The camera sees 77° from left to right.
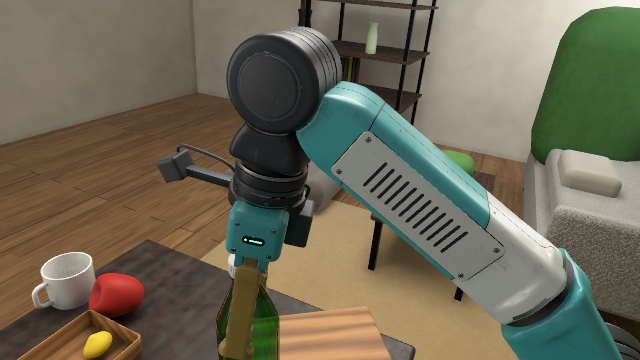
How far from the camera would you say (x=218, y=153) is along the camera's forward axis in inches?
161.59

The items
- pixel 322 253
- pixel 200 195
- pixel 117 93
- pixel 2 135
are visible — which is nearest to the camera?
pixel 322 253

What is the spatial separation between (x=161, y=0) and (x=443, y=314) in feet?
16.616

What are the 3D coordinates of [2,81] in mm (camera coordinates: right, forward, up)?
(-2997, 3773, 930)

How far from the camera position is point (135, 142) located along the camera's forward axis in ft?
13.784

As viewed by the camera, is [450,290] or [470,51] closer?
[450,290]

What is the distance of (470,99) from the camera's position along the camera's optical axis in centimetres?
453.0

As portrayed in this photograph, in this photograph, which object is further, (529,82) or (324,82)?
(529,82)

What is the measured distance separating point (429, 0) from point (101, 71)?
3.815 metres

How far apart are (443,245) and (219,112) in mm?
5342

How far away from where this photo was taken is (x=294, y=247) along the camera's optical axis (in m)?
2.710

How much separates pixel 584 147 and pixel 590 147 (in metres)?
0.037

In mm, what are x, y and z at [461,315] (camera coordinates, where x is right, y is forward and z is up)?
(796, 2249, -762)

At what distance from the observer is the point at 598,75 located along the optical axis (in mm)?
2766

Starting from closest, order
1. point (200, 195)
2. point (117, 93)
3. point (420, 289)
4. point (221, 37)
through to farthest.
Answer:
point (420, 289)
point (200, 195)
point (117, 93)
point (221, 37)

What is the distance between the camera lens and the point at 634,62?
8.704 feet

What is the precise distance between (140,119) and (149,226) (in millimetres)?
2490

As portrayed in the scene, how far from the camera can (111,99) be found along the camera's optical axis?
4878 millimetres

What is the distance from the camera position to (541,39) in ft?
13.228

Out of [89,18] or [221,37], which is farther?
[221,37]

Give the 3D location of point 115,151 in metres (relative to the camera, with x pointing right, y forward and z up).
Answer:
(-2.024, 3.956, 0.282)

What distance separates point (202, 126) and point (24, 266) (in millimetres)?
2719

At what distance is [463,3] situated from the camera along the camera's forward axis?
421.1 cm
